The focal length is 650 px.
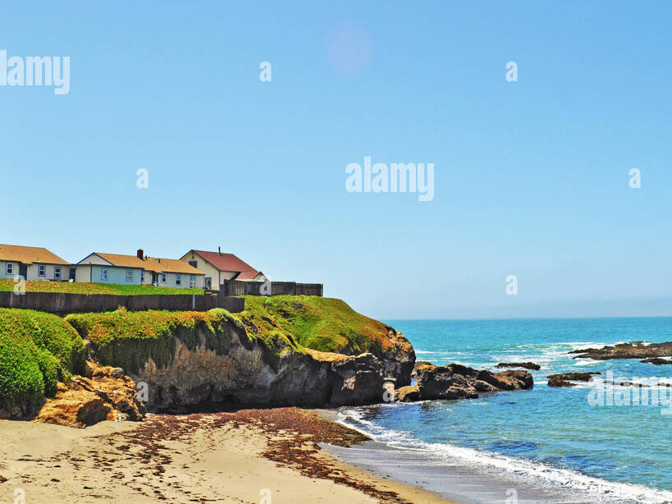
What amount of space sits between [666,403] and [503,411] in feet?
41.4

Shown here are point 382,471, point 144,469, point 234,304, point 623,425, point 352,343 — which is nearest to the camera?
point 144,469

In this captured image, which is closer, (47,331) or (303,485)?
(303,485)

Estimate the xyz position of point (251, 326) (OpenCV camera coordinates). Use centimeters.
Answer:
(-583, 517, 4628)

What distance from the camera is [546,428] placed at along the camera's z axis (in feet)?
122

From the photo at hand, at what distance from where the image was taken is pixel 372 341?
59416 mm

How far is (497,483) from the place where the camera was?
24714 mm

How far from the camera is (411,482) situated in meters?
25.2

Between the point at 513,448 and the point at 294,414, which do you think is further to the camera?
the point at 294,414

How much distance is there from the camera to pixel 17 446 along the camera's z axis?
73.5ft

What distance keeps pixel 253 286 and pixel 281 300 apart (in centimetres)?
537

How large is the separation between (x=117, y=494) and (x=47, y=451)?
5.68m

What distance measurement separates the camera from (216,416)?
125 ft

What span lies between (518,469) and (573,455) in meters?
3.97

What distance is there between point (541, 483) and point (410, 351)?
38531 millimetres

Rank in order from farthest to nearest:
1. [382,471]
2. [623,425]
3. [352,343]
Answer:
[352,343], [623,425], [382,471]

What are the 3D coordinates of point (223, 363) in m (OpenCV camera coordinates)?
(-7.11, 7.09, 42.62)

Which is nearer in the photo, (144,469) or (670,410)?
(144,469)

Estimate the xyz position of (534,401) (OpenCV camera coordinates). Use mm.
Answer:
(15532, 11688, 50004)

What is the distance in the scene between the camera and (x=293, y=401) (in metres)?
46.9

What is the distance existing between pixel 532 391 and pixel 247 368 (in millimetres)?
27374

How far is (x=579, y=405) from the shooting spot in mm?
46736

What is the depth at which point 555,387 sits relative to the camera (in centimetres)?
5940
